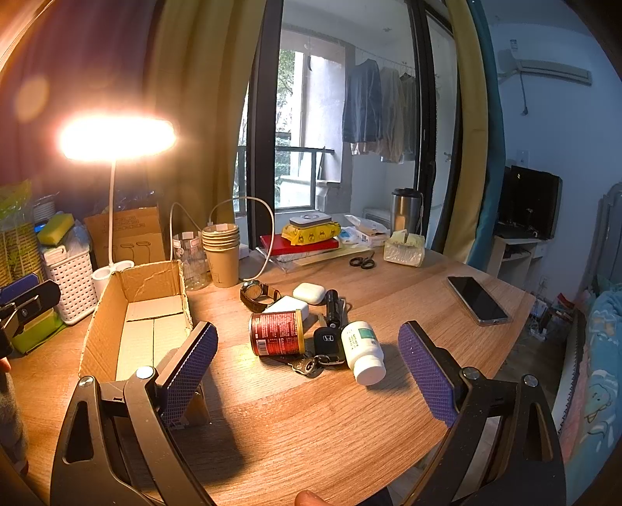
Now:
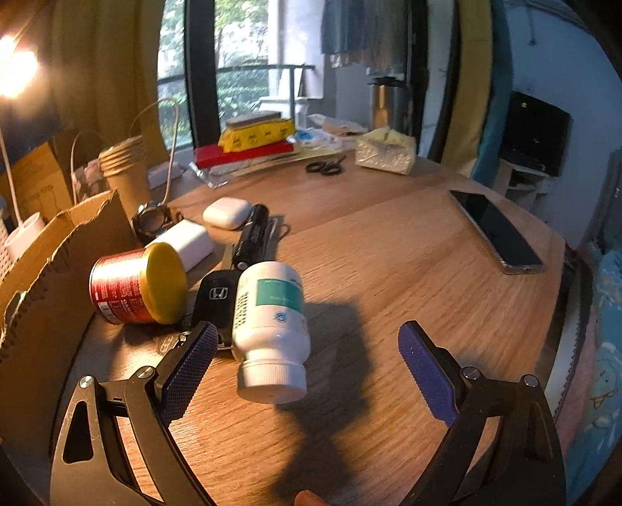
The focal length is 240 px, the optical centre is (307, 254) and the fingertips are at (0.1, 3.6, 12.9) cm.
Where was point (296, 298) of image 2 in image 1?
[375, 336]
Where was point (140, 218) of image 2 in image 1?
[246, 289]
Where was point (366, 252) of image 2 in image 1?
[398, 319]
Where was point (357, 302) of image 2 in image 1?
[396, 344]
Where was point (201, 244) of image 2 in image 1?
[305, 312]
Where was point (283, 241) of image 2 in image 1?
[350, 313]
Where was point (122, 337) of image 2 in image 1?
[259, 364]
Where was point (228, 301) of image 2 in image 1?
[335, 342]
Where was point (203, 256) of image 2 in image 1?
[304, 319]
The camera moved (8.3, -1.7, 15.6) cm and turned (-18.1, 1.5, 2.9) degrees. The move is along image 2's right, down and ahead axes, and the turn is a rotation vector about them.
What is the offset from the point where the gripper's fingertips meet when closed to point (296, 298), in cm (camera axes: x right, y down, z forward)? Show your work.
Match in image 1: (375, 336)
Lens distortion: too large to triangulate
Depth ≈ 12.9 cm
Right of the camera = (x - centre x) · depth / focal length = (296 - 307) · 12.9 / 240 = -0.6 cm
Down from the camera = (y - centre y) · depth / focal length = (298 - 254) · 12.9 / 240 = 2.4 cm
From the fingertips = (right, down, depth) - fingertips = (-0.6, 2.4, 12.9) - (0.1, 3.6, 12.9) = (-0.7, -1.2, 0.0) cm
Between the fingers? maybe
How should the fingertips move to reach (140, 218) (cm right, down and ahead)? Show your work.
Match in image 1: (246, 289)
Lens distortion: too large to triangulate
Depth ≈ 22.7 cm
Right of the camera ≈ -19.4 cm
Down from the camera ≈ -4.2 cm
From the fingertips = (right, down, depth) - fingertips = (-19.4, -4.2, 22.7) - (0.1, 3.6, 12.9) = (-19.5, -7.8, 9.8) cm
Between the fingers? no
